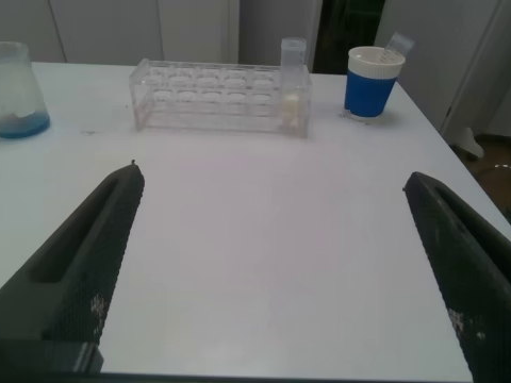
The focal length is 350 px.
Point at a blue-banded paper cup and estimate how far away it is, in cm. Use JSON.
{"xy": [372, 70], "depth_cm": 46.8}
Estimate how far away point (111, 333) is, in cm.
25.8
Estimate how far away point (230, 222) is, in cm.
34.9
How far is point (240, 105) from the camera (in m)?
0.460
